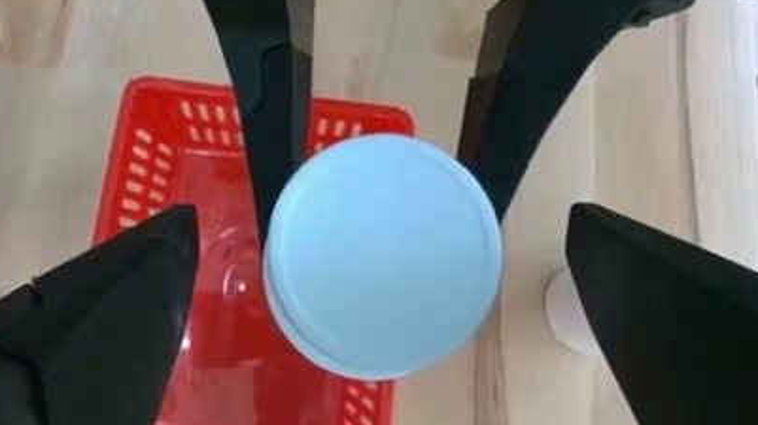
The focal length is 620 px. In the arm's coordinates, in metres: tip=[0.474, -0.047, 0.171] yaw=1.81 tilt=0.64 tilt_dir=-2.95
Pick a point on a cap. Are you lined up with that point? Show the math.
Cap: at (384, 248)
Spot straight below the gripper: (400, 238)
Gap right in the image ≈ -0.004 m
Gap up in the image ≈ -0.003 m
Image right, in the arm's axes = (cos(yaw), sin(yaw)) = (cos(1.81), sin(1.81)) = (-0.237, 0.972)
Image up, in the arm's axes = (-sin(yaw), cos(yaw)) = (-0.972, -0.237)
Move = gap right * image right + gap up * image up = -0.004 * (-0.237, 0.972) + (-0.003) * (-0.972, -0.237) = (0.004, -0.003) m
Target = tip + move = (0.474, -0.047) + (0.004, -0.003) = (0.478, -0.050) m
Distance to move = sqrt(0.004^2 + (-0.003)^2) = 0.005 m
Lined up (within 0.02 m)? 0.005 < 0.02, so yes
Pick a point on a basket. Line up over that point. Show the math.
Basket: at (261, 416)
Spot straight below the gripper: (400, 238)
Gap right in the image ≈ -0.038 m
Gap up in the image ≈ -0.055 m
Image right, in the arm's axes = (cos(yaw), sin(yaw)) = (cos(1.81), sin(1.81)) = (-0.237, 0.972)
Image up, in the arm's axes = (-sin(yaw), cos(yaw)) = (-0.972, -0.237)
Move = gap right * image right + gap up * image up = -0.038 * (-0.237, 0.972) + (-0.055) * (-0.972, -0.237) = (0.062, -0.024) m
Target = tip + move = (0.474, -0.047) + (0.062, -0.024) = (0.536, -0.071) m
Distance to move = sqrt(0.062^2 + (-0.024)^2) = 0.066 m
Lined up to begin with (within 0.02 m)? 0.066 >= 0.02, so no
